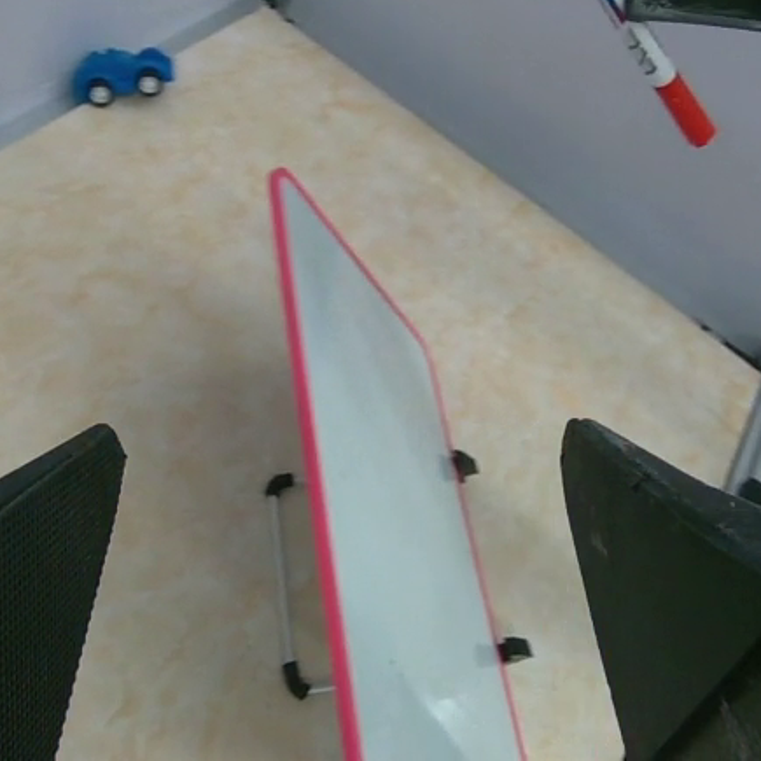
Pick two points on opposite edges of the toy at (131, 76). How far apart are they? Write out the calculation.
Physical span ≈ 9.2 cm
Opposite edges: (73, 79), (171, 75)
Span in the image = √((171 - 73)² + (79 - 75)²) = 98 px
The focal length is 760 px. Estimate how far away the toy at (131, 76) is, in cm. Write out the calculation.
Distance from the camera = focal length × physical span / span in the image = 760 × 9.2 / 98 = 71.3 cm
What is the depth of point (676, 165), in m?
0.803
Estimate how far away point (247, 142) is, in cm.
76.6
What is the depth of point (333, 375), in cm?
40.2
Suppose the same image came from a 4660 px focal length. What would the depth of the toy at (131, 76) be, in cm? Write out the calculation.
Distance from the camera = focal length × physical span / span in the image = 4660 × 9.2 / 98 = 437.5 cm
